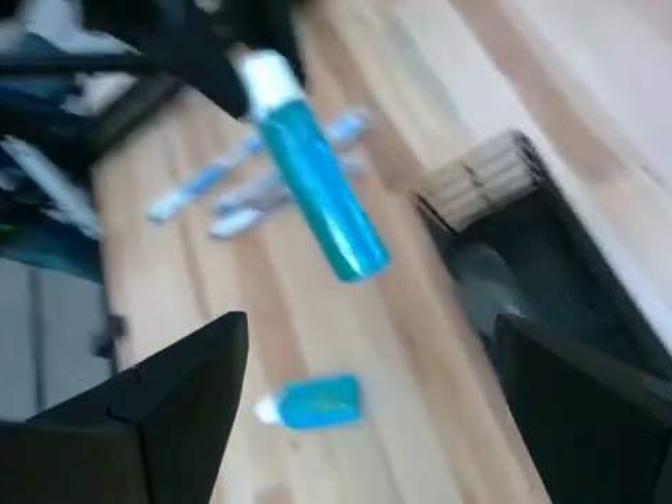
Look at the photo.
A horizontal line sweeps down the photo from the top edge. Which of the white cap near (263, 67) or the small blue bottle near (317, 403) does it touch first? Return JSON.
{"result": "the white cap"}

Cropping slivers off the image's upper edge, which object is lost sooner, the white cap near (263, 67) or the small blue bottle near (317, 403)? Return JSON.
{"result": "the white cap"}

